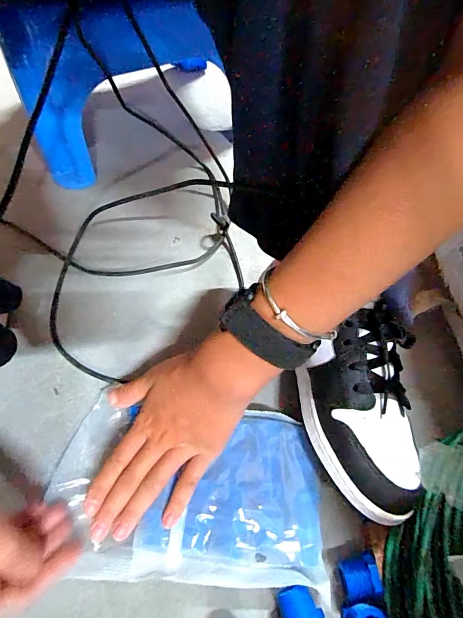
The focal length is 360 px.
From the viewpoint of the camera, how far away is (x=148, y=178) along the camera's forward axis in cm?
53.9

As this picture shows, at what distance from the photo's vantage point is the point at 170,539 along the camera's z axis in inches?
10.61

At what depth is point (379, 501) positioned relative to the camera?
10.14 inches

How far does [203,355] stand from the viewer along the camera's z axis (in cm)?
25.5

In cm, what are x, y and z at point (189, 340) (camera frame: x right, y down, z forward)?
(-4.6, 3.4, 38.8)

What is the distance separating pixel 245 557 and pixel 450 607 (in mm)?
138

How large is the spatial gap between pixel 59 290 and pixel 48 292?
2.0 centimetres

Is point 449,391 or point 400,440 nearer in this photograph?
point 400,440

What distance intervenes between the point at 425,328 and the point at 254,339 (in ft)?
0.884

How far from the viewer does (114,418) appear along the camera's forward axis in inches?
13.57

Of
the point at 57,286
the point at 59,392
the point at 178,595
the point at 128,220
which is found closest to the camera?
the point at 178,595

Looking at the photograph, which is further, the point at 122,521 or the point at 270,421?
the point at 270,421

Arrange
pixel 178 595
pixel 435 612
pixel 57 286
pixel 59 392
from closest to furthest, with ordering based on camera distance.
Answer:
1. pixel 435 612
2. pixel 178 595
3. pixel 59 392
4. pixel 57 286

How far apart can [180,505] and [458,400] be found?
0.948 ft

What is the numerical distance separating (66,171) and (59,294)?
186 mm

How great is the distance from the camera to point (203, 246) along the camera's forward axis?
445 millimetres

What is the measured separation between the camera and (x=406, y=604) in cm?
25.9

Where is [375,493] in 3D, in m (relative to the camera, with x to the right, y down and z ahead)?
(0.104, 0.133, 0.258)

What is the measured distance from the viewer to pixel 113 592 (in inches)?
10.73

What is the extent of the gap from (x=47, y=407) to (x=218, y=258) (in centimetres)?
24.3

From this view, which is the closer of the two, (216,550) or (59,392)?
(216,550)

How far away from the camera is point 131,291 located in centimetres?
41.4

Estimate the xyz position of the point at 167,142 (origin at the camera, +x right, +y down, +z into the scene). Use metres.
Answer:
(-0.099, -0.259, 0.558)
